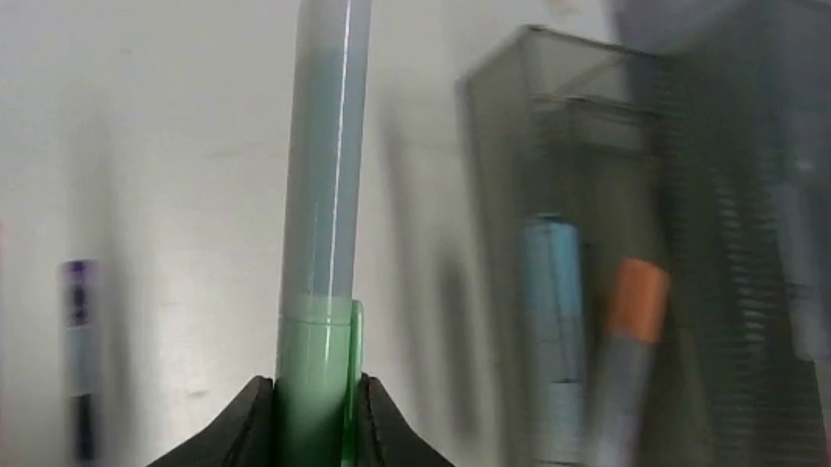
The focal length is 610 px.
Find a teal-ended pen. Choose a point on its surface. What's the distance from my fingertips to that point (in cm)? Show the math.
Where the fingertips would meet: at (317, 392), depth ≈ 14.9 cm
Teal-ended pen: at (334, 19), depth ≈ 12.8 cm
Forward = object depth - fingertip depth = 12.8 - 14.9 = -2.1 cm
Right of the fingertips ≈ 0.4 cm
Down from the fingertips ≈ -8.1 cm
Total distance = √(forward² + right² + down²) = √((-2.1)² + 0.4² + (-8.1)²) = 8.4 cm
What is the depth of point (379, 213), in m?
0.333
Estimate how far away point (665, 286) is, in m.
0.308
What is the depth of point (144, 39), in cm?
28.9
